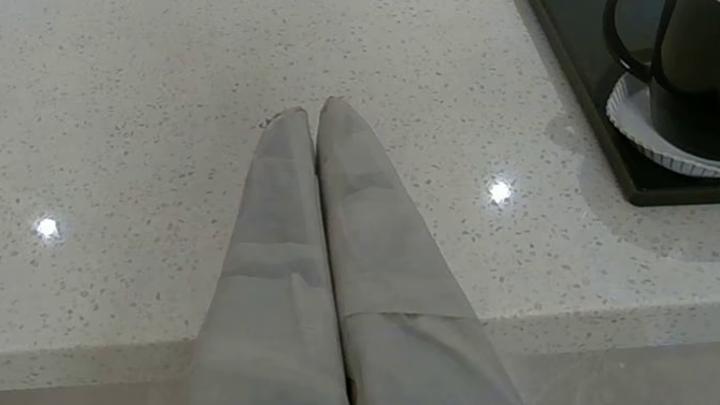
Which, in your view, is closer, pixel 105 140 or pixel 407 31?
pixel 105 140

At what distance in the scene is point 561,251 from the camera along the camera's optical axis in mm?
392

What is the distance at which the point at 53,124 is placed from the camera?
1.514ft

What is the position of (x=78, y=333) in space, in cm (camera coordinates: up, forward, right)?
(-6.9, 34.9, -14.7)

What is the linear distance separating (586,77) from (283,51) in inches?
8.15

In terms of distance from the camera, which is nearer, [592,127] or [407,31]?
[592,127]

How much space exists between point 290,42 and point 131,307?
24.7 centimetres

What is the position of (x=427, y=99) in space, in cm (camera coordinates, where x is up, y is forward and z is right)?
(6.9, 47.7, 4.2)

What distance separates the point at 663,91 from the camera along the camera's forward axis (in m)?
0.406

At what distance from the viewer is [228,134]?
0.454m

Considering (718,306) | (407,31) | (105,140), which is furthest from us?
(407,31)

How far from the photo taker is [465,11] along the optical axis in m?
0.544

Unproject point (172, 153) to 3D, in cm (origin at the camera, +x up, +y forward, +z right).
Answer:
(3.2, 44.3, -12.3)

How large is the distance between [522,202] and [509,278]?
0.056 metres

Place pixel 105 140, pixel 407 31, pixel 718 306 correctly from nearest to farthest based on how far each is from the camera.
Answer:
pixel 718 306
pixel 105 140
pixel 407 31

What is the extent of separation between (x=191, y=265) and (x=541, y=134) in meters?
0.229

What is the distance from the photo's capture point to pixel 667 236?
40.1 cm

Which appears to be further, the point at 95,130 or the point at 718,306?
the point at 95,130

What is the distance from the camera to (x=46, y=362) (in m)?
0.347

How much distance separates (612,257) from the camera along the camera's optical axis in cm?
39.1

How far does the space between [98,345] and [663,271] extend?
0.956ft

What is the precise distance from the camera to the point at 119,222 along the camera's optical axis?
404mm

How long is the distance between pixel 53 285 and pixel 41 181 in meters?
0.088
